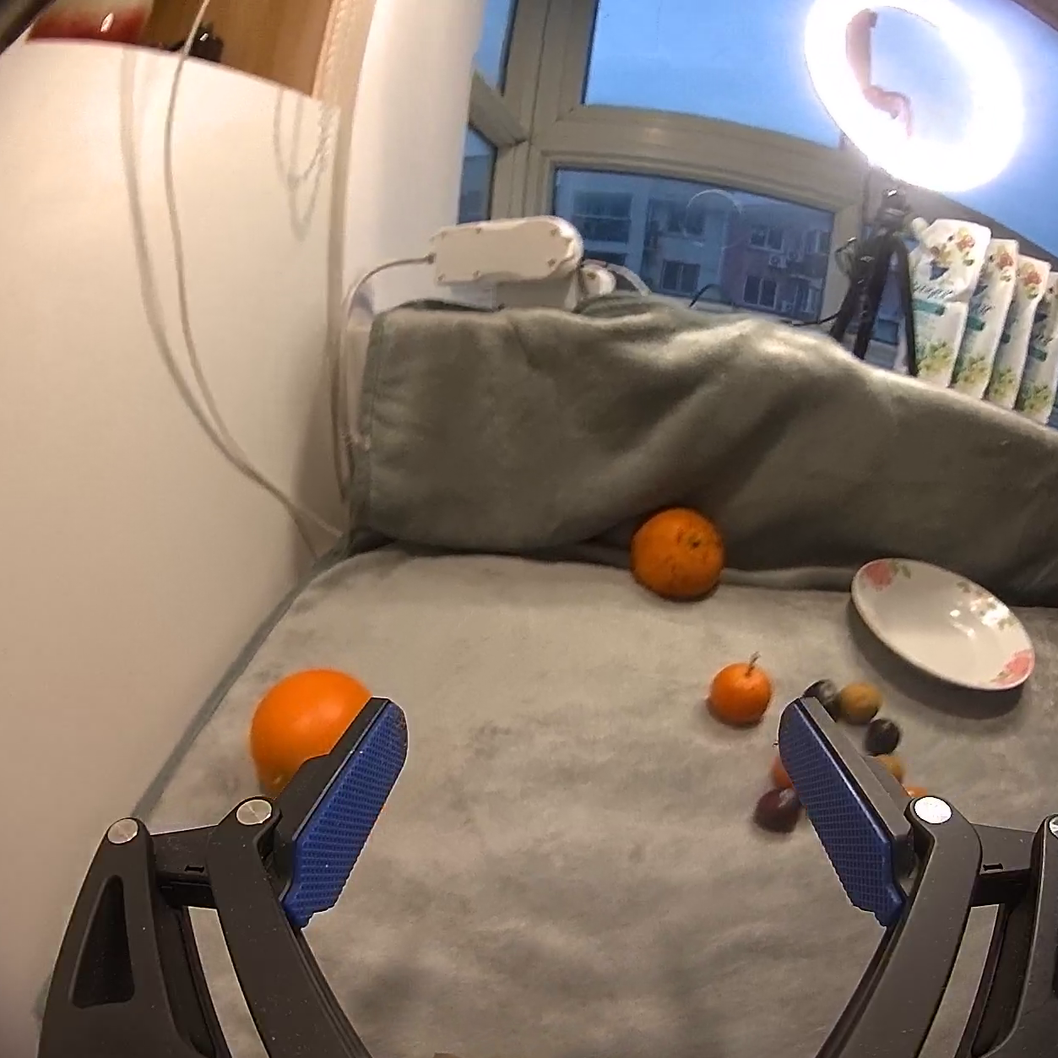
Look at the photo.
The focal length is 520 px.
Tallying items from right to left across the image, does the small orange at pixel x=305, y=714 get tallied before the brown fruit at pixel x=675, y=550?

No

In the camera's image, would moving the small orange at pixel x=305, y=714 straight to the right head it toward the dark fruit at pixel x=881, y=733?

Yes

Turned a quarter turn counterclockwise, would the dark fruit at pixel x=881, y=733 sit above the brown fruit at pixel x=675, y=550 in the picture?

Yes

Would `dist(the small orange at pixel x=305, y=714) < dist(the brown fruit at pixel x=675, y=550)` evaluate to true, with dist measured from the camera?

Yes

